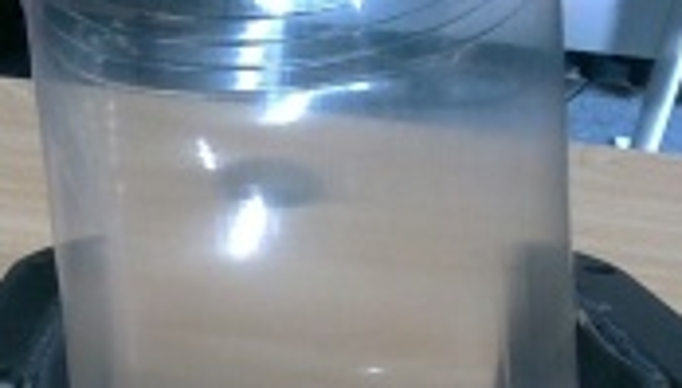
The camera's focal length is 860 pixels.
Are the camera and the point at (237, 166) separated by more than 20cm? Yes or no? no
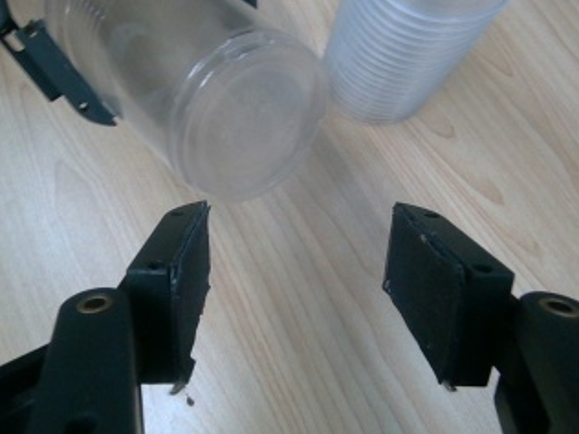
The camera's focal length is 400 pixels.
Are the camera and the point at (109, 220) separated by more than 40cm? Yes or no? no
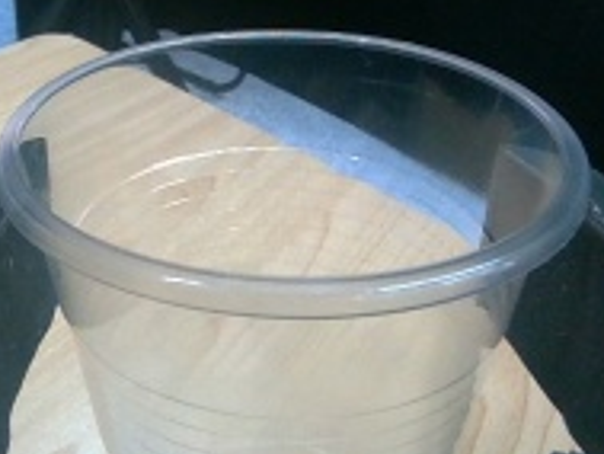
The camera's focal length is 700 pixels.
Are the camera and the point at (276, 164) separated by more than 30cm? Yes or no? no
